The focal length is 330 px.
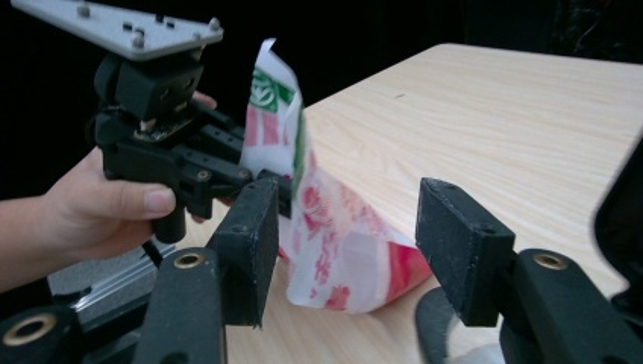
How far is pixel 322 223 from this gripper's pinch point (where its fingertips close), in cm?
7.0

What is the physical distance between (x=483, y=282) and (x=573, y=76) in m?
0.506

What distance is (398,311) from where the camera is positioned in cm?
23.8

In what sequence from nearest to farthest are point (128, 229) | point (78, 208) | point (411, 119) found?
point (78, 208), point (128, 229), point (411, 119)

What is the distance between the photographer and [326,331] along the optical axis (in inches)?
9.43

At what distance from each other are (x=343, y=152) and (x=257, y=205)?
1.140 feet

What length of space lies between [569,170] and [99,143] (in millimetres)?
377

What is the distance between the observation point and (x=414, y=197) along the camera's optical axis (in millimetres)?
327

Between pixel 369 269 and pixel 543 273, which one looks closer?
pixel 543 273

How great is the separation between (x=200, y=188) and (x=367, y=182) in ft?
0.723

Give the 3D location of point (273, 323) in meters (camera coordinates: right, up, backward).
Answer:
(-0.037, -0.110, -0.255)

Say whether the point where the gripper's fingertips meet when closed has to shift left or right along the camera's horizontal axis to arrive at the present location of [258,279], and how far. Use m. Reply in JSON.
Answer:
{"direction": "left", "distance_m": 0.023}

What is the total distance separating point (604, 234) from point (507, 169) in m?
0.205

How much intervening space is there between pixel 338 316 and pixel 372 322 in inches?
1.01

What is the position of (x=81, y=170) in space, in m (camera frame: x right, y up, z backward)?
(-0.154, 0.007, -0.210)

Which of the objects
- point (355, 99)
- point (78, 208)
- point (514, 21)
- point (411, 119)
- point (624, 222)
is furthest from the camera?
point (514, 21)

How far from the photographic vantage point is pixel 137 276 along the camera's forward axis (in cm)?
124.6

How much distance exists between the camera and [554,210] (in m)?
0.277

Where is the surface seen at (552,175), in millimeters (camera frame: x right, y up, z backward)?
(218, 6, -308)

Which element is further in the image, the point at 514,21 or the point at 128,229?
the point at 514,21

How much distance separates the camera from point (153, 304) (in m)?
0.055

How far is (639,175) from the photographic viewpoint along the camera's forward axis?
0.121m

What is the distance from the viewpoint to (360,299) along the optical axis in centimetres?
20.5

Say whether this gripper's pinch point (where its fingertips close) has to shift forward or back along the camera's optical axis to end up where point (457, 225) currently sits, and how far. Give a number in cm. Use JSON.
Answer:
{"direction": "back", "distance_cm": 3.5}

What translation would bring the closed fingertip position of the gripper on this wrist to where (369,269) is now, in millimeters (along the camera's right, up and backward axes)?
(20, -46, -87)

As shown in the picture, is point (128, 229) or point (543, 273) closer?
point (543, 273)

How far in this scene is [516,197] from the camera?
296 millimetres
